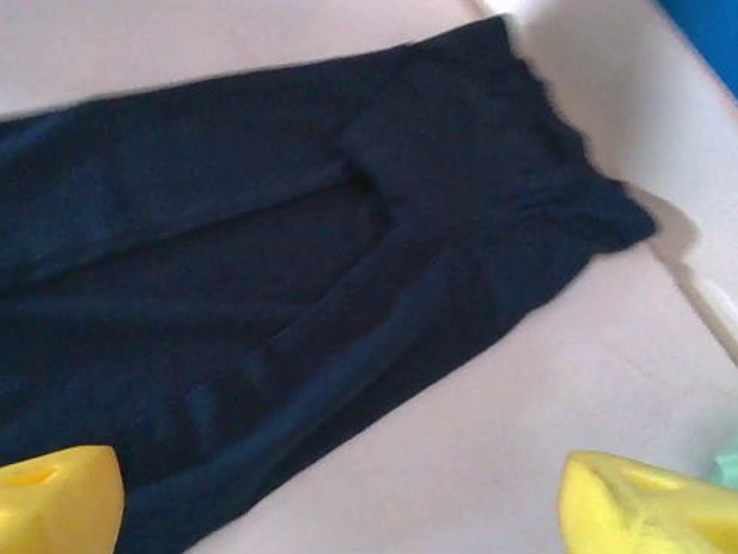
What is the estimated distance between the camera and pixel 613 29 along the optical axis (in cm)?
57.9

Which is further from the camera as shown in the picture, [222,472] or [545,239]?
[545,239]

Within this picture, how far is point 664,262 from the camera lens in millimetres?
619

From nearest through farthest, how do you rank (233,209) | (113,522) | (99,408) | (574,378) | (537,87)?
(113,522)
(99,408)
(233,209)
(574,378)
(537,87)

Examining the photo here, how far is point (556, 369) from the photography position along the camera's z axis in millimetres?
483

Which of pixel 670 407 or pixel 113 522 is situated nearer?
pixel 113 522

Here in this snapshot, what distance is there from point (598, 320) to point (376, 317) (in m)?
0.224

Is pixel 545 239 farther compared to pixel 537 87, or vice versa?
pixel 537 87

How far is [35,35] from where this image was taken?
39.7 centimetres

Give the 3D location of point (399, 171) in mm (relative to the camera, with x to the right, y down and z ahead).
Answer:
(24, -85, 479)

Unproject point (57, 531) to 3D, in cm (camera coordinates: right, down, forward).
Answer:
(-3.9, 3.2, 7.3)

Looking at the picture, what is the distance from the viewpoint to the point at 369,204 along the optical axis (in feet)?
1.505

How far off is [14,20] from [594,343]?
1.666 feet

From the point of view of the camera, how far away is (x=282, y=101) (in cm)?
46.5

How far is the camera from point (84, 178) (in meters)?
0.367

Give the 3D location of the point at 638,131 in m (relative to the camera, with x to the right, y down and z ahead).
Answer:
(0.265, -0.143, 0.598)

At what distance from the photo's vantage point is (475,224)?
491 mm

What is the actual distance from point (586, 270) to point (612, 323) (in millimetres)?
52

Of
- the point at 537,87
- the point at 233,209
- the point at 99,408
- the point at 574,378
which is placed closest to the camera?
the point at 99,408

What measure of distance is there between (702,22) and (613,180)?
156mm

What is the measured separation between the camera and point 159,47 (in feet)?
1.438

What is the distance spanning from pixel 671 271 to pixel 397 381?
1.195 ft

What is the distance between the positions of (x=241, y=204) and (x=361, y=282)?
0.099 meters
